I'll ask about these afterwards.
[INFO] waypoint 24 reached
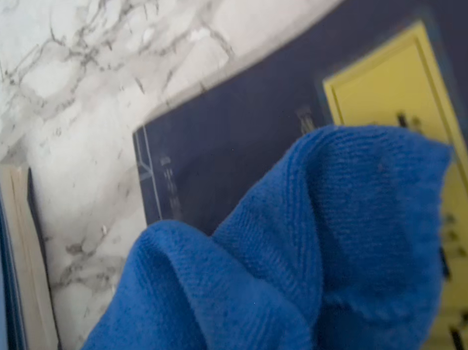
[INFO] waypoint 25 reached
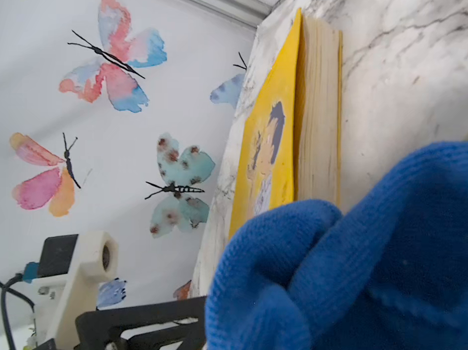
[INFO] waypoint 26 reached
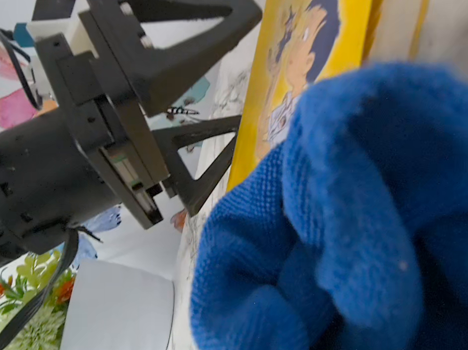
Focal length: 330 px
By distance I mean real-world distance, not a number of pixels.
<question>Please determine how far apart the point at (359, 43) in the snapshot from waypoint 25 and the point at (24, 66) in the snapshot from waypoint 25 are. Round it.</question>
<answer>46 centimeters</answer>
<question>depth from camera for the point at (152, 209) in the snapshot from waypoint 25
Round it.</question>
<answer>54 centimeters</answer>
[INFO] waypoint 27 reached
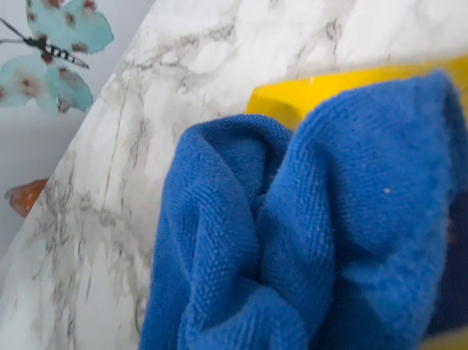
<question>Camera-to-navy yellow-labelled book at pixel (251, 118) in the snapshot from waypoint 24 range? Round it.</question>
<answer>11 centimeters</answer>
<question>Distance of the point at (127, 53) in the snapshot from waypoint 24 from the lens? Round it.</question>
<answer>16 centimeters</answer>
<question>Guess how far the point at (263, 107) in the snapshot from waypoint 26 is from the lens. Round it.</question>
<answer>19 centimeters</answer>
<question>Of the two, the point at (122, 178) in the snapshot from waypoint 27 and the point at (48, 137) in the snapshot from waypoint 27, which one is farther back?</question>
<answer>the point at (48, 137) in the snapshot from waypoint 27</answer>
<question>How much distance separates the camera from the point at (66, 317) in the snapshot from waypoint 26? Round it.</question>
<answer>38 centimeters</answer>
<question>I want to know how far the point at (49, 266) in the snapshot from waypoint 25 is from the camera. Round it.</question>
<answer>22 centimeters</answer>
